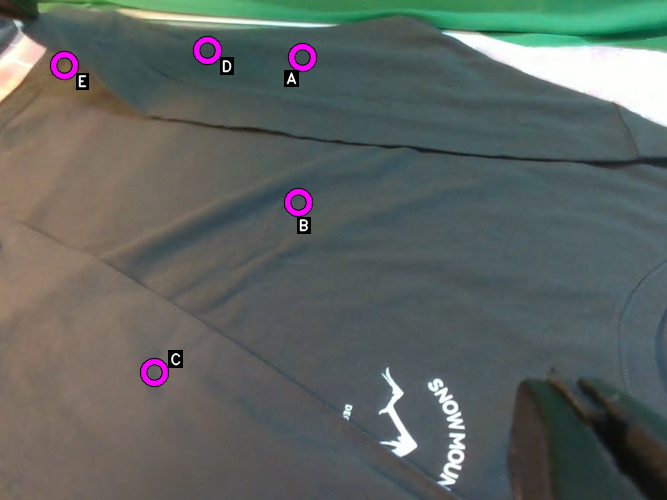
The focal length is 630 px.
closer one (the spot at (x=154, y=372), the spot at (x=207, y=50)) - The spot at (x=154, y=372).
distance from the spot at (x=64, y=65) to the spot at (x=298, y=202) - 353 millimetres.
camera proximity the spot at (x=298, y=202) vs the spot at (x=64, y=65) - The spot at (x=298, y=202).
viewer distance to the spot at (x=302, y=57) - 626 millimetres.
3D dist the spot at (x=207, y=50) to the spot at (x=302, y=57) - 108 millimetres.
